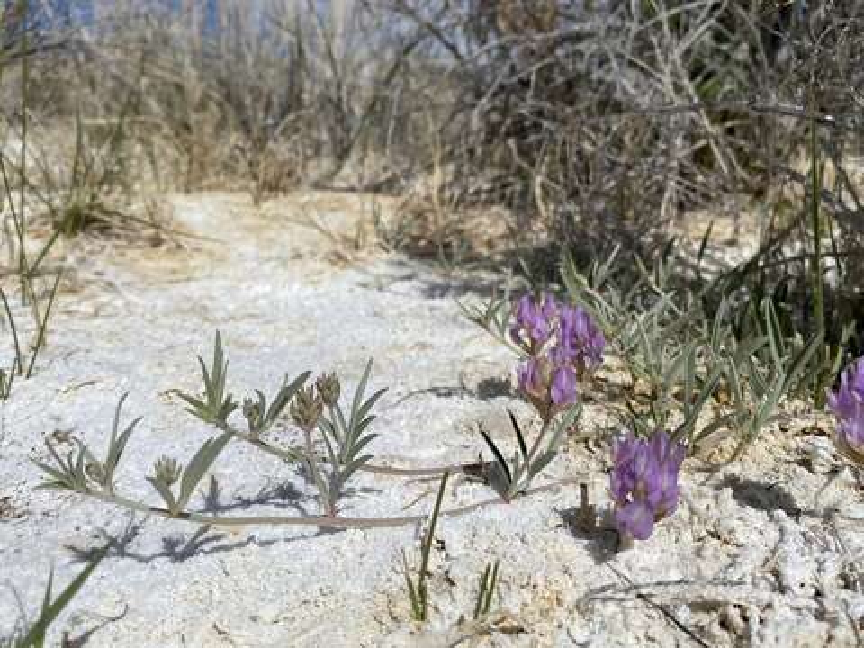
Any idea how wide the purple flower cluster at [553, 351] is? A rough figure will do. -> 3 cm
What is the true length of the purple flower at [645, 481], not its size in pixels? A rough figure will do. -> I'd put the purple flower at [645, 481] at 3 cm.
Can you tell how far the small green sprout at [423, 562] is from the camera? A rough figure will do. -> Close to 37 cm.
